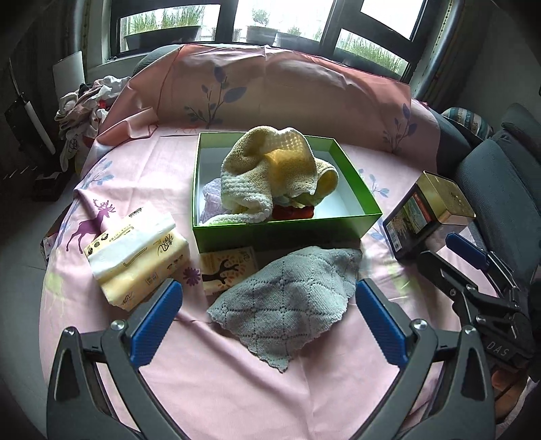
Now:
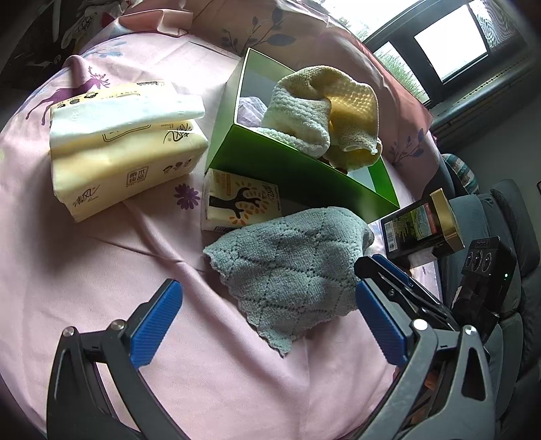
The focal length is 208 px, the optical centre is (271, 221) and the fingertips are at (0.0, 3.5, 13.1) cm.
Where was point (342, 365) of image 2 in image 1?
[349, 372]
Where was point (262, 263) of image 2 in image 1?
[245, 310]
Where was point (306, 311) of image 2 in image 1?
[289, 337]
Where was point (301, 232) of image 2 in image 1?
[266, 283]
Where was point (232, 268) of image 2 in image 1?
[226, 318]
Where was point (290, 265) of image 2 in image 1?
[266, 307]
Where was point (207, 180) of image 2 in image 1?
[199, 262]
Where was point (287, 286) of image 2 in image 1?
[267, 322]
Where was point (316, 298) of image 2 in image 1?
[293, 327]
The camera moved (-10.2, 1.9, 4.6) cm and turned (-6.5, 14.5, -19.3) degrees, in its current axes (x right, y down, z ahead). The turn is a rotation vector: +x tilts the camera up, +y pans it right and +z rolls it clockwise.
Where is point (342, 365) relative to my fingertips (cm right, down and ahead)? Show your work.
Same point in image 1: (349, 372)
Lens distortion: too large to triangulate
Depth ≈ 18.6 cm
Right of the camera ≈ 8.1 cm
Down from the camera ≈ 16.5 cm
From the fingertips = (right, down, depth) - fingertips = (8.1, 16.5, 18.6) - (0.0, 3.5, 13.1) = (8.1, 13.0, 5.5) cm
Between the fingers? no
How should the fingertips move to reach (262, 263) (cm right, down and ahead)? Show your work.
Same point in image 1: (245, 310)
Lens distortion: small
With the camera's turn undone = (245, 310) rotated by (6.5, -14.5, 19.3) degrees = (165, 267)
Parallax in x = 165 - 262 = -97 px
Pixels from centre = 165 - 271 = -106 px
Depth = (focal length * move right - pixels from centre * move ahead) / parallax = (208 * (-10.2) - (-106) * 4.6) / (-97) = (-2121.6 - (-487.6)) / (-97) = -1634 / (-97) = 16.8 cm
Right of the camera = (x - centre x) * depth / focal length = (262 - 271) * 16.8 / 208 = -0.7 cm
Down from the camera = (y - centre y) * depth / focal length = (263 - 221) * 16.8 / 208 = 3.4 cm
From the fingertips = (right, down, depth) - fingertips = (-0.7, 3.4, 16.8) - (0.0, 3.5, 13.1) = (-0.7, -0.1, 3.7) cm
Between the fingers? no
